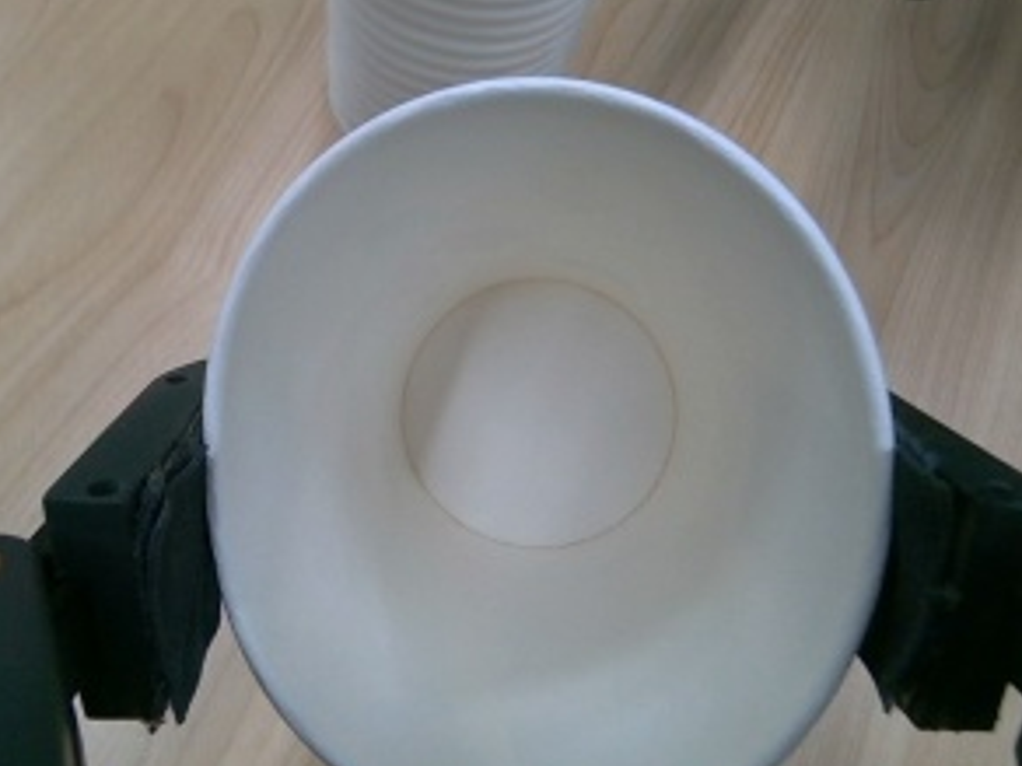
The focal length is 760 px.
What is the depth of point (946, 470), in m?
0.07
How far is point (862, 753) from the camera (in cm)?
19.3
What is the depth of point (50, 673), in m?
0.06
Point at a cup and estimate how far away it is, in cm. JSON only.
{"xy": [551, 449], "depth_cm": 13.0}
